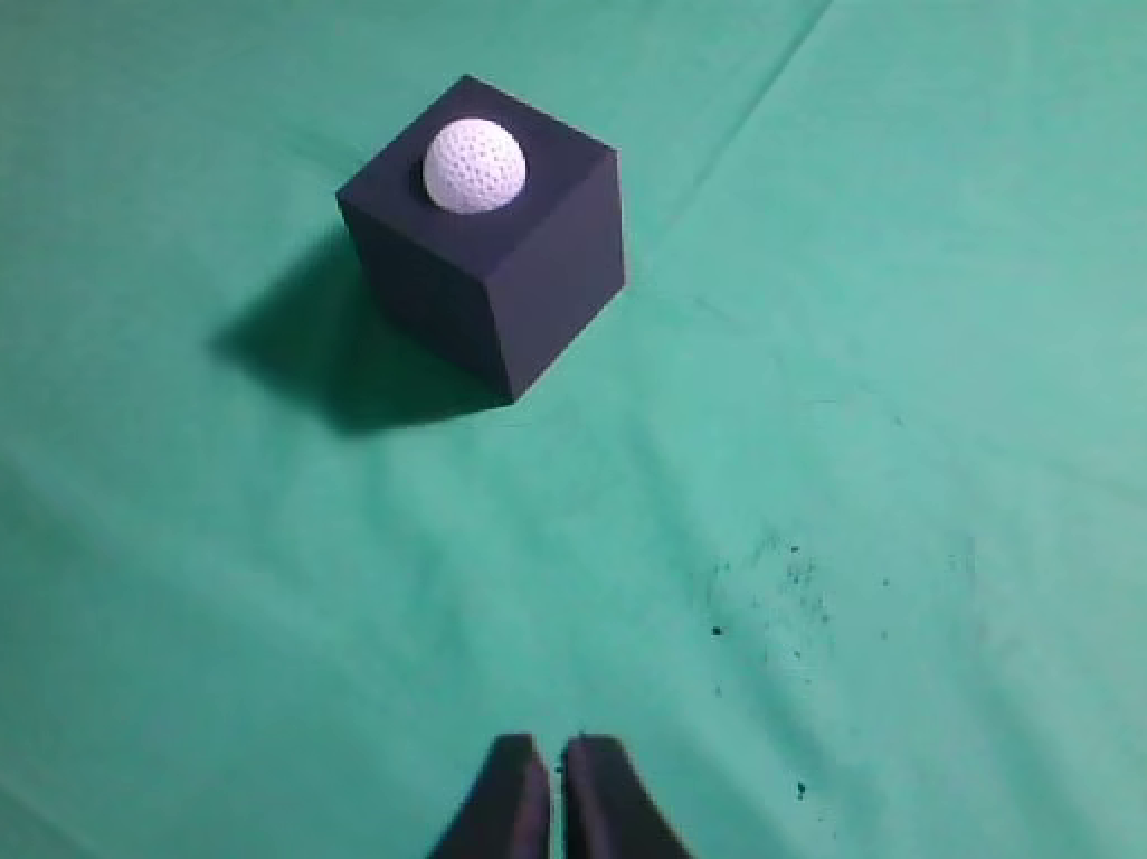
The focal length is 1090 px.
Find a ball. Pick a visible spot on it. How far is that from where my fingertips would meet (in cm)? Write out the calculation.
Where the fingertips would meet: at (544, 726), depth ~ 12.1 cm
Ball: at (477, 164), depth ~ 41.3 cm
Ahead = object depth - fingertip depth = 41.3 - 12.1 = 29.2 cm
Right of the fingertips ~ -2.8 cm
Down from the fingertips ~ -15.0 cm
Straight-line distance = sqrt(ahead**2 + right**2 + down**2) = sqrt(29.2**2 + (-2.8)**2 + (-15.0)**2) = 32.9 cm
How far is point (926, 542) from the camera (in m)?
0.424
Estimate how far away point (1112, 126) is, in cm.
51.1
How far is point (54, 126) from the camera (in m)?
0.587
